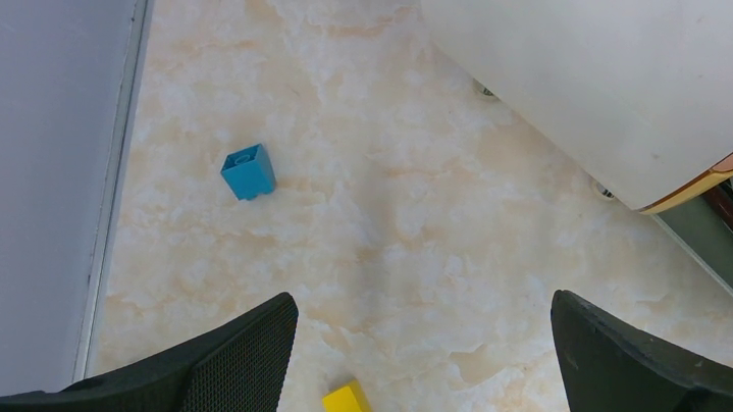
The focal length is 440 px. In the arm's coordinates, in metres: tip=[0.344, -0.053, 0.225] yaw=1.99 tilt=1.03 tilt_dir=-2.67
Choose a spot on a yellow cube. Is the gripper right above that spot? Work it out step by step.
Yellow cube: at (345, 402)
Where the gripper would land: (445, 309)
Offset right in the picture ≈ -0.075 m
Offset up in the picture ≈ -0.070 m
Picture right, in the arm's axes = (cos(yaw), sin(yaw)) = (cos(1.99), sin(1.99)) = (-0.407, 0.913)
Picture up, in the arm's axes = (-sin(yaw), cos(yaw)) = (-0.913, -0.407)
Move = offset right × picture right + offset up × picture up = -0.075 × (-0.407, 0.913) + (-0.070) × (-0.913, -0.407) = (0.094, -0.040) m
Target = tip + move = (0.344, -0.053) + (0.094, -0.040) = (0.438, -0.093) m
Length of the move = √(0.094² + (-0.040)²) = 0.102 m
Lined up (within 0.02 m)? 0.102 ≥ 0.02, so no
